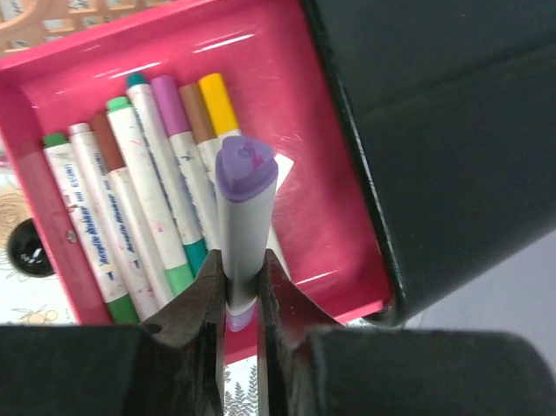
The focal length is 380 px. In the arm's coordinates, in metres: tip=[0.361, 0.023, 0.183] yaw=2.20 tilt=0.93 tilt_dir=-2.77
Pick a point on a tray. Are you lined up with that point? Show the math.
Tray: at (239, 36)
Going straight down, the gripper lands at: (242, 257)
Offset right in the picture ≈ 0.013 m
Offset up in the picture ≈ 0.110 m
Picture right, in the arm's axes = (cos(yaw), sin(yaw)) = (cos(2.20), sin(2.20)) = (-0.589, 0.808)
Picture up, in the arm's axes = (-sin(yaw), cos(yaw)) = (-0.808, -0.589)
Move = offset right × picture right + offset up × picture up = 0.013 × (-0.589, 0.808) + 0.110 × (-0.808, -0.589) = (-0.097, -0.054) m
Target = tip + move = (0.361, 0.023) + (-0.097, -0.054) = (0.264, -0.031) m
Length of the move = √((-0.097)² + (-0.054)²) = 0.111 m
Lined up (within 0.02 m)? 0.111 ≥ 0.02, so no
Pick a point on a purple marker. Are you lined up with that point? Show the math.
Purple marker: at (247, 170)
Going straight down, the gripper lands at: (242, 257)
Offset right in the picture ≈ -0.025 m
Offset up in the picture ≈ 0.025 m
Picture right, in the arm's axes = (cos(yaw), sin(yaw)) = (cos(2.20), sin(2.20)) = (-0.589, 0.808)
Picture up, in the arm's axes = (-sin(yaw), cos(yaw)) = (-0.808, -0.589)
Move = offset right × picture right + offset up × picture up = -0.025 × (-0.589, 0.808) + 0.025 × (-0.808, -0.589) = (-0.005, -0.035) m
Target = tip + move = (0.361, 0.023) + (-0.005, -0.035) = (0.356, -0.012) m
Length of the move = √((-0.005)² + (-0.035)²) = 0.035 m
Lined up (within 0.02 m)? 0.035 ≥ 0.02, so no
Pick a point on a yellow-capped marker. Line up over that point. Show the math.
Yellow-capped marker: at (218, 105)
Going straight down, the gripper lands at: (242, 257)
Offset right in the picture ≈ 0.002 m
Offset up in the picture ≈ 0.073 m
Picture right, in the arm's axes = (cos(yaw), sin(yaw)) = (cos(2.20), sin(2.20)) = (-0.589, 0.808)
Picture up, in the arm's axes = (-sin(yaw), cos(yaw)) = (-0.808, -0.589)
Move = offset right × picture right + offset up × picture up = 0.002 × (-0.589, 0.808) + 0.073 × (-0.808, -0.589) = (-0.060, -0.041) m
Target = tip + move = (0.361, 0.023) + (-0.060, -0.041) = (0.301, -0.018) m
Length of the move = √((-0.060)² + (-0.041)²) = 0.073 m
Already lined up (within 0.02 m)? 0.073 ≥ 0.02, so no
